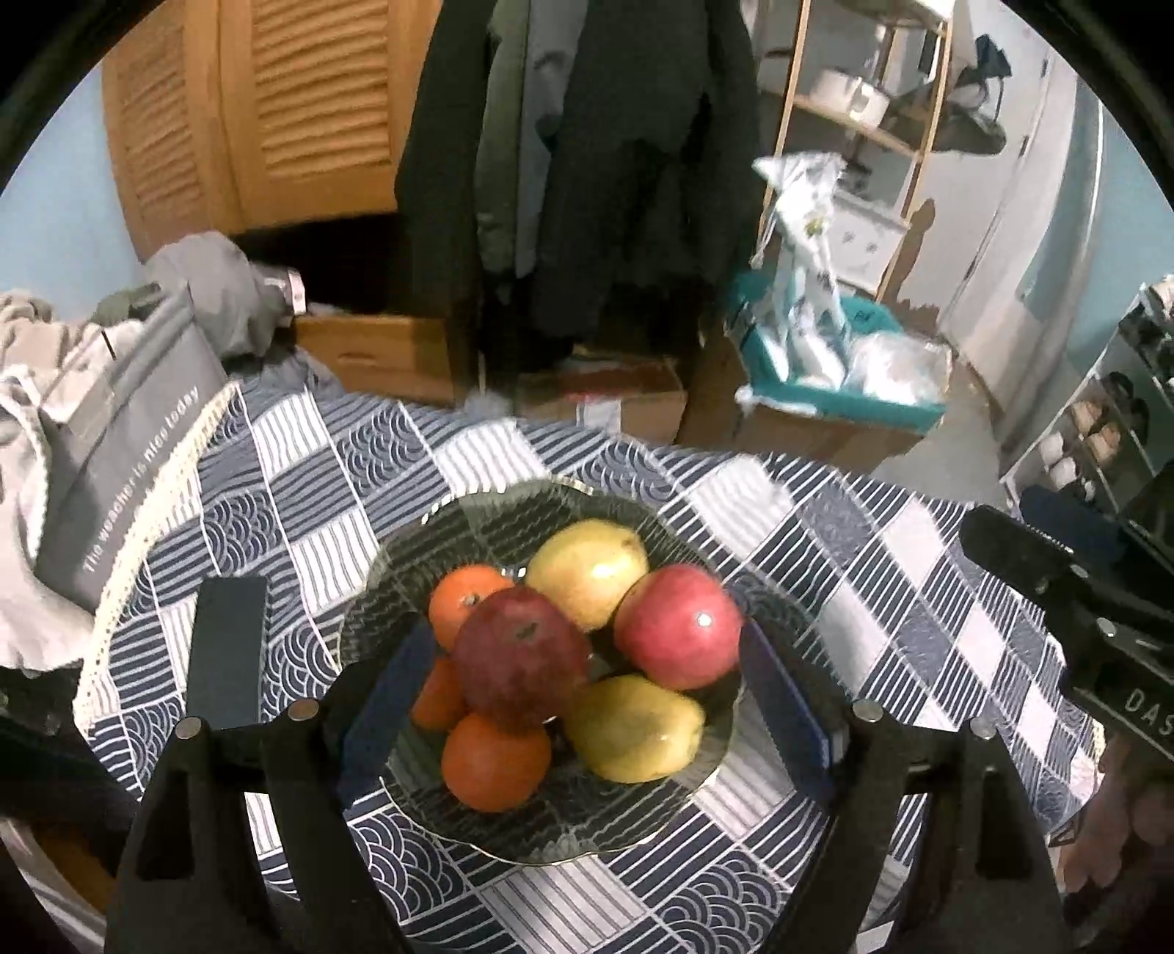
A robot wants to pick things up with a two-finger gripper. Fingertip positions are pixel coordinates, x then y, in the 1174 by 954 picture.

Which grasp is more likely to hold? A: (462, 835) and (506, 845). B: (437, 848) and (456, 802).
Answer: B

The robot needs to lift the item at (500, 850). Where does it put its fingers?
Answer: [[478, 859], [489, 821]]

